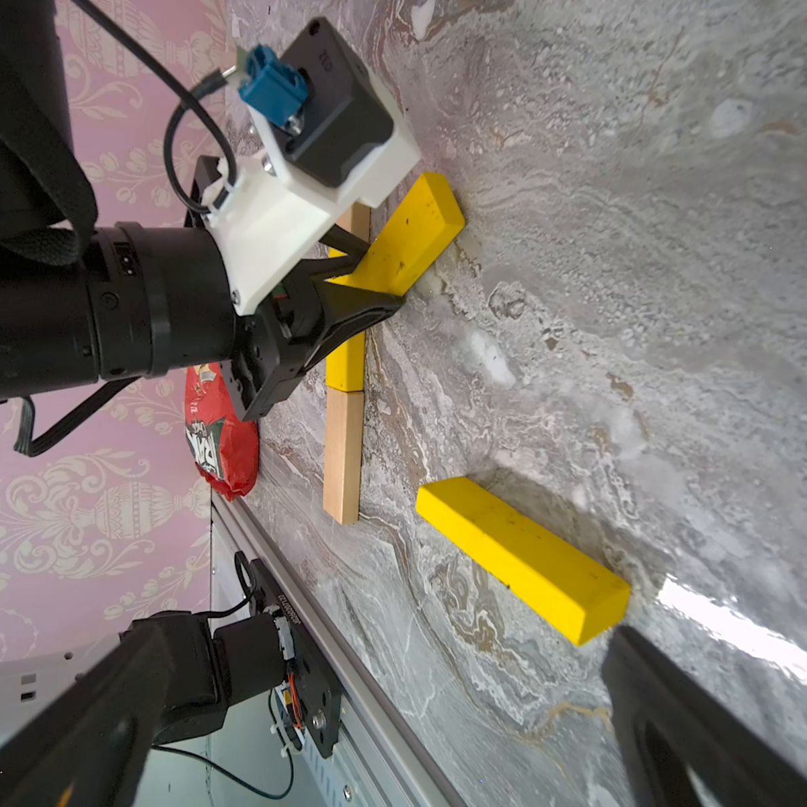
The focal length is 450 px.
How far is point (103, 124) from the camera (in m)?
0.53
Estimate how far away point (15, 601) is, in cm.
59.5
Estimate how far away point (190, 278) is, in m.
0.18
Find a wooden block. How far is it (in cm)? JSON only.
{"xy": [569, 590], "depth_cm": 15.9}
